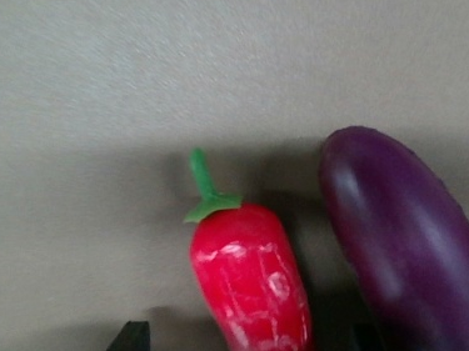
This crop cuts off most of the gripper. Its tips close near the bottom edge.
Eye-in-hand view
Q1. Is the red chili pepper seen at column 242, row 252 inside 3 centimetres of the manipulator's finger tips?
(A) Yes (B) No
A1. B

